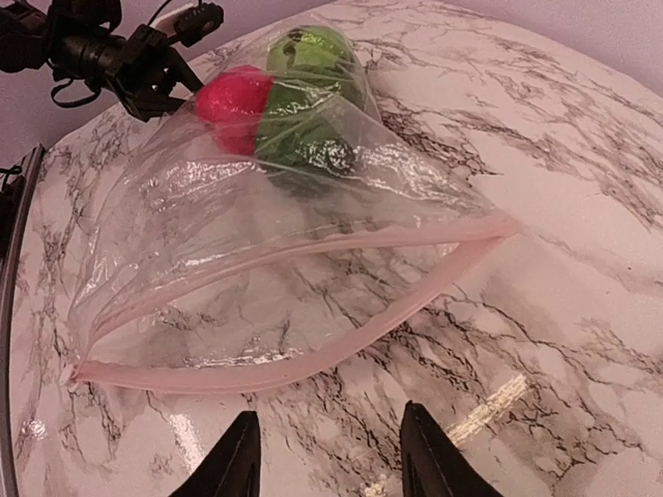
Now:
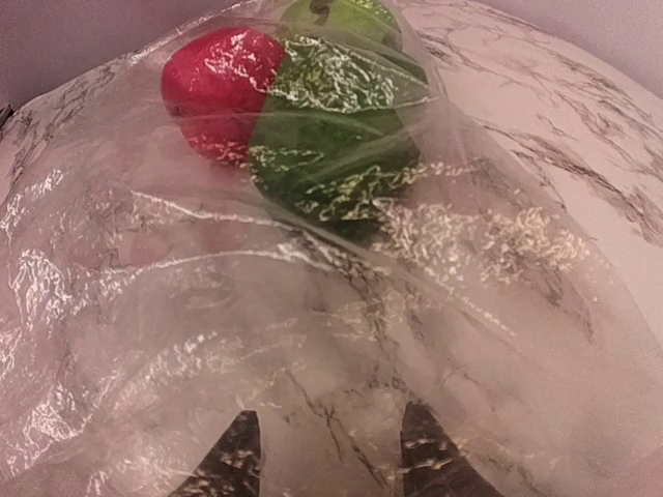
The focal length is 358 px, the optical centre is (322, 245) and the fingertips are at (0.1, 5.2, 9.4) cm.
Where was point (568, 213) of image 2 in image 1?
[480, 160]
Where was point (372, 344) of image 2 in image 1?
[346, 252]
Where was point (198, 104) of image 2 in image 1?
[220, 119]
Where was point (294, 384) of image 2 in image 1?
[302, 279]
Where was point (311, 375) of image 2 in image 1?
[312, 273]
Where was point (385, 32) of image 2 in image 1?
[332, 60]
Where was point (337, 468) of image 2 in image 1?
[331, 321]
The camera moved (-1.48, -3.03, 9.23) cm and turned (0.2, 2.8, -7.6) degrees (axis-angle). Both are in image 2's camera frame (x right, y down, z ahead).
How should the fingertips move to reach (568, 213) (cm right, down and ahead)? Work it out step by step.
Same point in image 1: (480, 160)
Lens distortion: too large to triangulate
Depth ≈ 15.5 cm
Right of the camera ≈ 12.7 cm
Down from the camera ≈ -1.7 cm
From the fingertips = (right, down, depth) − fingertips = (12.7, -1.7, 15.5) − (0.1, 5.2, 9.4) = (12.6, -6.9, 6.1) cm
If I closed now, would that point be between the fingertips? no
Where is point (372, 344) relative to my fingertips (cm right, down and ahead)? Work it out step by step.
Same point in image 1: (346, 252)
Lens distortion: small
Corrected for the turn = (346, 252) rotated by (-0.2, -2.8, 7.6) degrees = (327, 255)
Shift in y = 255 − 344 = -89 px
Pixels from centre = 255 − 245 = 10 px
Depth = (focal length × move down − pixels from centre × move ahead) ÷ shift = (358 × (-3.03) − 10 × 9.23) ÷ (-89) = (-1084.74 − 92.3) ÷ (-89) = -1177.04 ÷ (-89) = 13.2 cm
Right of the camera = (x − centre x) × depth ÷ focal length = (372 − 322) × 13.2 ÷ 358 = 1.8 cm
Down from the camera = (y − centre y) × depth ÷ focal length = (344 − 245) × 13.2 ÷ 358 = 3.7 cm
From the fingertips = (right, down, depth) − fingertips = (1.8, 3.7, 13.2) − (0.1, 5.2, 9.4) = (1.7, -1.5, 3.8) cm
If I closed now, would that point be between the fingertips? no
